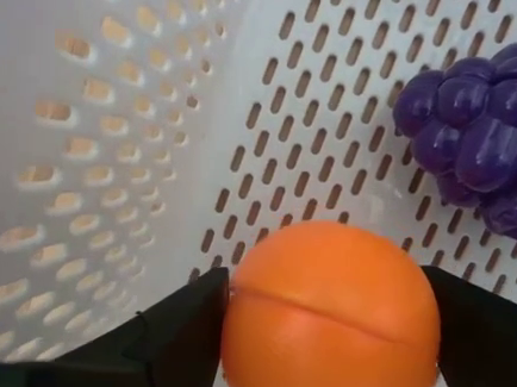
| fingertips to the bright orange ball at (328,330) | 3.5 cm. |
